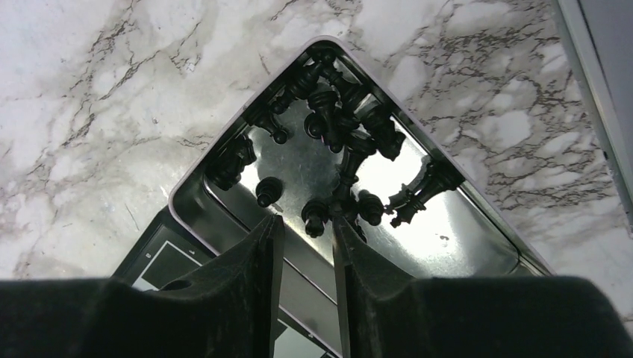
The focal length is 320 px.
If I'm looking through this camera, how far away is the surface at (341, 33) in centimetres? Just the number.
Answer:
18.1
What's the camera depth reading for the surface at (235, 343) in centimetres? Just the number.
Answer:
6.7
Say the depth of the surface at (39, 85). (Unit: centimetres) Just the number.
Answer:
19.2
please estimate depth for the surface at (216, 285)
(Unit: centimetres) Just the number.
Answer:
7.1
